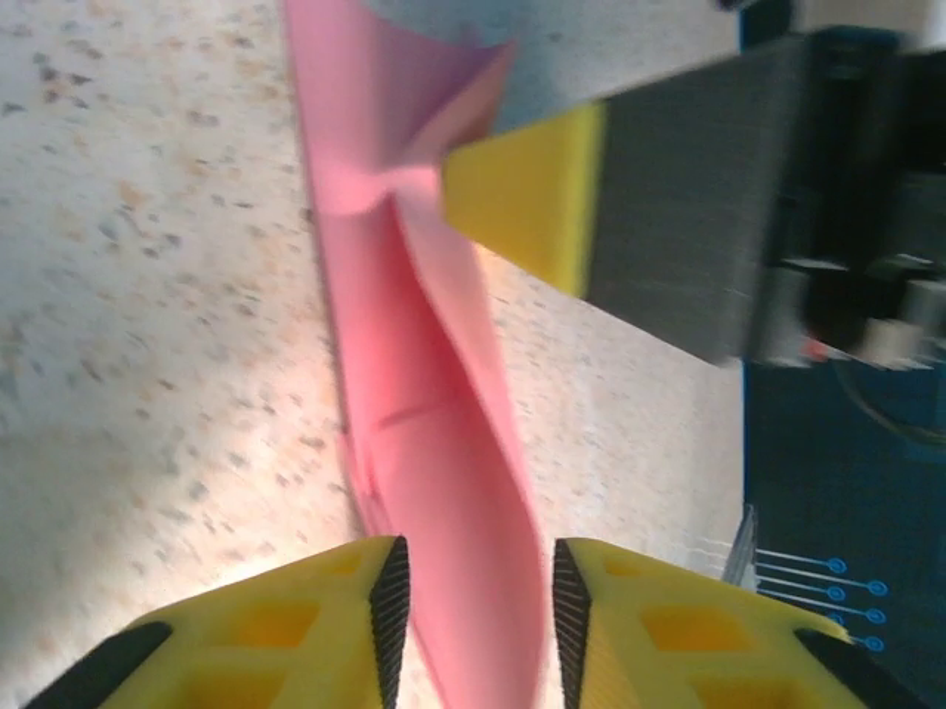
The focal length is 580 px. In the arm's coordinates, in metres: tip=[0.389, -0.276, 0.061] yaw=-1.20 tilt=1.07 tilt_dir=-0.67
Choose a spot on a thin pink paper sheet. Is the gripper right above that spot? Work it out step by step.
Thin pink paper sheet: at (392, 96)
Going straight down, the gripper lands at: (279, 515)
Error right in the picture ≈ 0.032 m
Error up in the picture ≈ 0.098 m
Picture right, in the arm's axes = (cos(yaw), sin(yaw)) = (cos(-1.20), sin(-1.20)) = (0.362, -0.932)
Picture up, in the arm's axes = (-sin(yaw), cos(yaw)) = (0.932, 0.362)
Move = error right × picture right + error up × picture up = 0.032 × (0.362, -0.932) + 0.098 × (0.932, 0.362) = (0.103, 0.006) m
Target = tip + move = (0.389, -0.276) + (0.103, 0.006) = (0.492, -0.270) m
Distance to move = √(0.103² + 0.006²) = 0.103 m
Lined up (within 0.02 m)? 0.103 ≥ 0.02, so no
